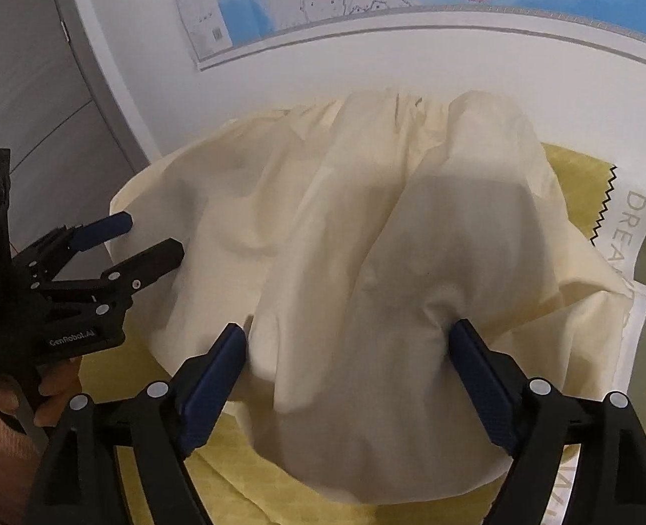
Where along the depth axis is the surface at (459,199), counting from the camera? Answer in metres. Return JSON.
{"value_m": 0.106}
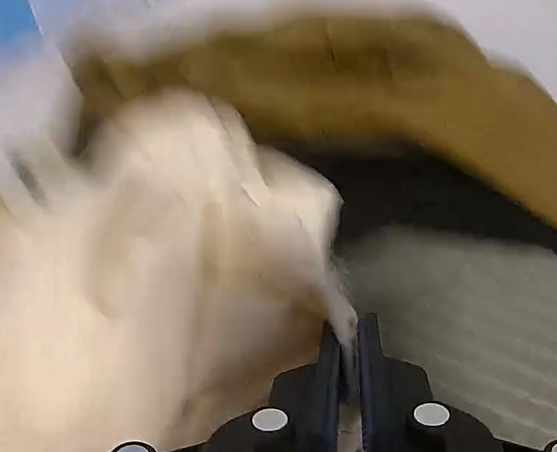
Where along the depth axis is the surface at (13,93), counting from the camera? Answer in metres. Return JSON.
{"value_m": 0.447}
